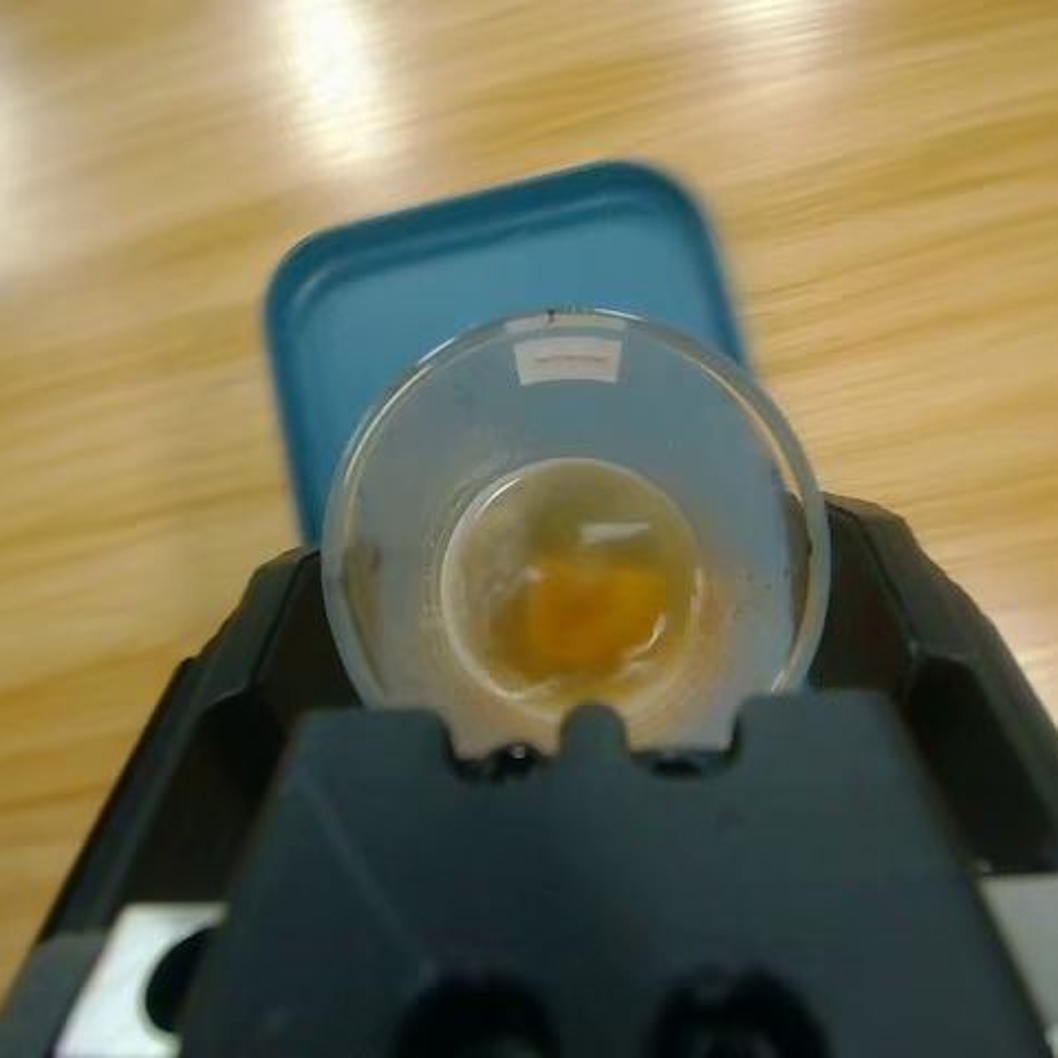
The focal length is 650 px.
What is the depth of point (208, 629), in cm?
24.7
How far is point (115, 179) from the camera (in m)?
0.27
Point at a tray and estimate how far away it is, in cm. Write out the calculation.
Position in the image: (497, 252)
Edge pixels: (278, 404), (707, 223)
Span in the image = √((707 − 278)² + (404 − 223)²) = 466 px
Real span ≈ 17.2 cm
Depth = focal length × real span ÷ span in the image = 650 × 17.2 ÷ 466 = 24.0 cm
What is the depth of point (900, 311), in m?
0.24
